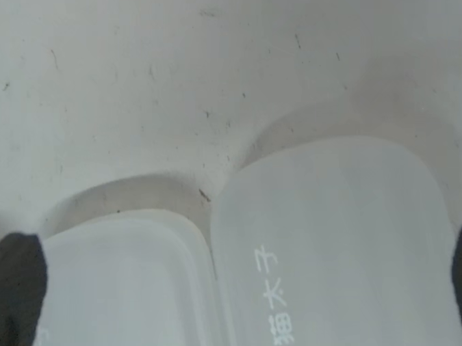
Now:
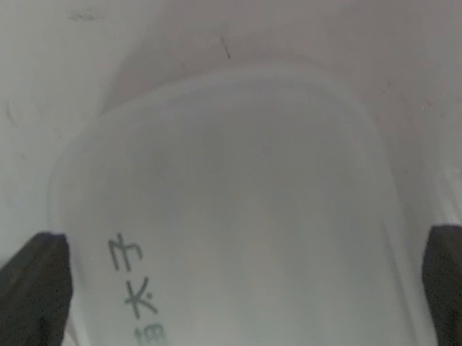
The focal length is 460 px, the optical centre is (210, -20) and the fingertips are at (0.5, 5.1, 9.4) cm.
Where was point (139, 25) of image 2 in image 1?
[243, 22]
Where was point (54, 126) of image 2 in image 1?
[180, 84]
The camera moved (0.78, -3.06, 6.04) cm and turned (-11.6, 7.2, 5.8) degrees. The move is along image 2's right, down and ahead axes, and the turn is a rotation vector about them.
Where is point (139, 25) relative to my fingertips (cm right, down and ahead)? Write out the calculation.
Match in image 1: (243, 22)
Lens distortion: small
Without the rotation = (243, 22) rotated by (11.6, -7.2, -5.8) degrees = (184, -72)
Shift in y = -72 − 25 = -97 px
Pixels from centre = -72 − (-20) = -52 px
Depth = (focal length × move down − pixels from centre × move ahead) / shift = (460 × (-3.06) − (-52) × 6.04) / (-97) = (-1407.6 − (-314.08)) / (-97) = -1093.52 / (-97) = 11.3 cm
Right of the camera = (x − centre x) × depth / focal length = (139 − 210) × 11.3 / 460 = -1.7 cm
Down from the camera = (y − centre y) × depth / focal length = (25 − (-20)) × 11.3 / 460 = 1.1 cm
Offset = (right, down, depth) − fingertips = (-1.7, 1.1, 11.3) − (0.5, 5.1, 9.4) = (-2.2, -4.0, 1.9) cm
If I closed now, would that point be between the fingertips? no
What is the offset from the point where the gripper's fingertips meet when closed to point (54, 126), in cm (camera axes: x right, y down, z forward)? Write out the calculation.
Match in image 1: (180, 84)
Lens distortion: small
Without the rotation = (180, 84) rotated by (11.6, -7.2, -5.8) degrees = (129, -5)
Shift in y = -5 − 126 = -131 px
Pixels from centre = -5 − (-20) = 15 px
Depth = (focal length × move down − pixels from centre × move ahead) / shift = (460 × (-3.06) − 15 × 6.04) / (-131) = (-1407.6 − 90.6) / (-131) = -1498.2 / (-131) = 11.4 cm
Right of the camera ≈ -3.9 cm
Down from the camera ≈ 3.4 cm
Offset = (right, down, depth) − fingertips = (-3.9, 3.4, 11.4) − (0.5, 5.1, 9.4) = (-4.4, -1.7, 2.0) cm
If I closed now, would that point be between the fingertips? no
